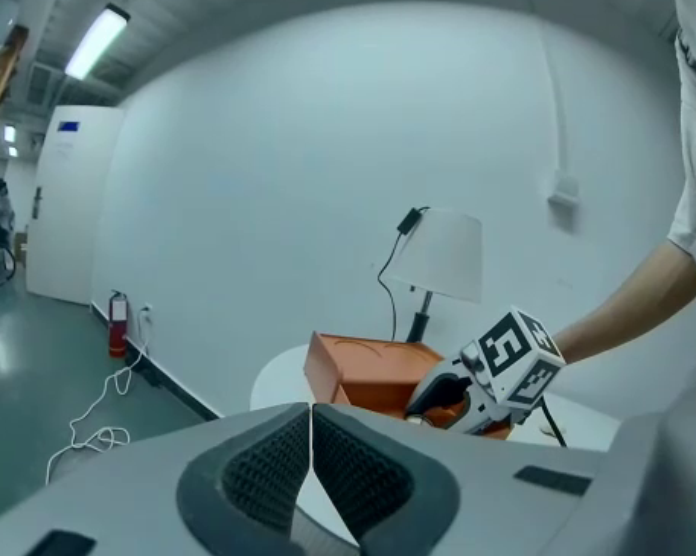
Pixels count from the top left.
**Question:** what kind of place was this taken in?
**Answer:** it's an indoor room with plain pale walls, a smooth greenish floor and tube lights on the ceiling.

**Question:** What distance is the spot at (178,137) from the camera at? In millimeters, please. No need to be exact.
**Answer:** 1020

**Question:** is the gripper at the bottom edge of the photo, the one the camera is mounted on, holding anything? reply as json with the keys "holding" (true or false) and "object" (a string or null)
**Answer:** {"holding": false, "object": null}

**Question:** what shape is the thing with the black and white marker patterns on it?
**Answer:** a cube

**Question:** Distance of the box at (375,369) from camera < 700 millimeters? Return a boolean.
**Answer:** True

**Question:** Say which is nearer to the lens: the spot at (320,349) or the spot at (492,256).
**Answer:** spot at (320,349)

